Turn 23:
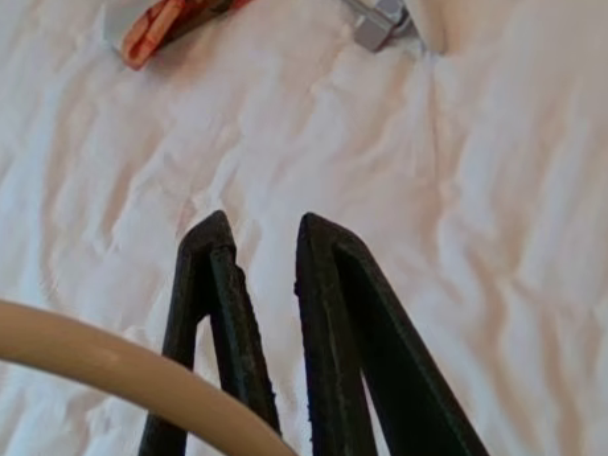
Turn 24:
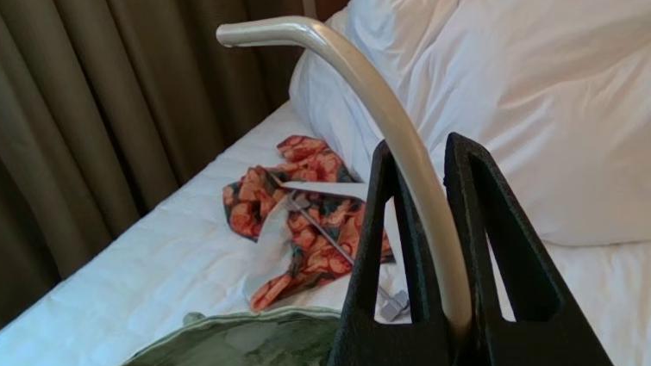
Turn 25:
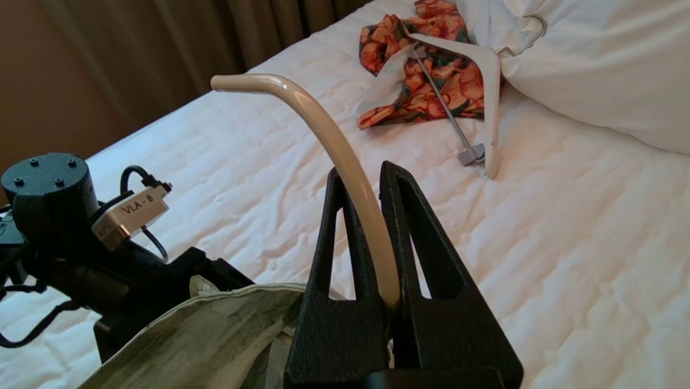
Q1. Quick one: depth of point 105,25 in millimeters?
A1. 1403

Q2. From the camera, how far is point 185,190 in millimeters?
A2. 796

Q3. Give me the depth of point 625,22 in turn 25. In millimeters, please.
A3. 639

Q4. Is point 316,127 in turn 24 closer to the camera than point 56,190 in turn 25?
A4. No

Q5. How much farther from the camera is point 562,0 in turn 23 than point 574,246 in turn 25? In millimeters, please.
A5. 125

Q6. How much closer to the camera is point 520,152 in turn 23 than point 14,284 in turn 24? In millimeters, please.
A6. 1075

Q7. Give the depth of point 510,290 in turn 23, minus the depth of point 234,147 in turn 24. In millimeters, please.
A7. -781

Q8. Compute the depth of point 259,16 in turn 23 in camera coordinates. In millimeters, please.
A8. 798

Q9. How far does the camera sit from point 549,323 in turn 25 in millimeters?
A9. 541

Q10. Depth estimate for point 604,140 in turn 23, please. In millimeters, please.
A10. 656

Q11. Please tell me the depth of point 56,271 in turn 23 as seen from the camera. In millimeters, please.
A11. 694

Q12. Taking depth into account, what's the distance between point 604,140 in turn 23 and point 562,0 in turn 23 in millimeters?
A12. 146

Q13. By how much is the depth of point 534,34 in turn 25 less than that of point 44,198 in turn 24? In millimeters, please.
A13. 886

